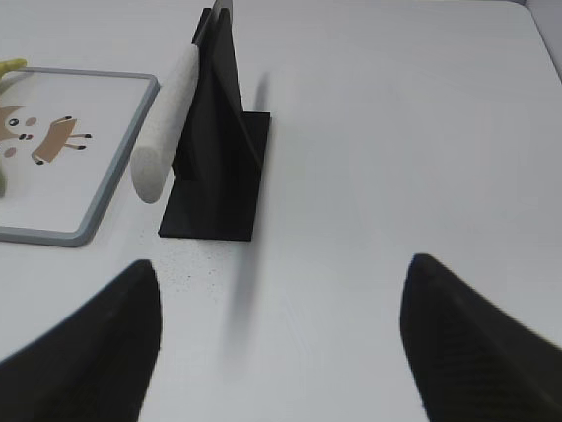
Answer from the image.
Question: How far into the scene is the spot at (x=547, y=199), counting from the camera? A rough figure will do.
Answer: 17 inches.

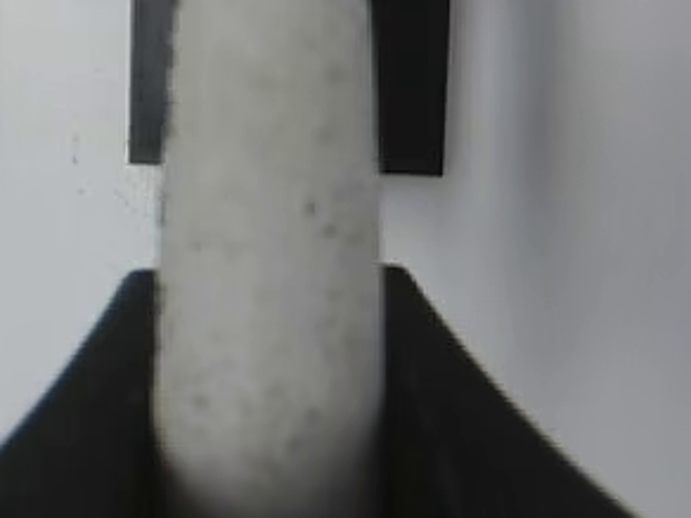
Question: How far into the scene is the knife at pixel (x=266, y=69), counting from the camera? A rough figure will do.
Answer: 3 inches.

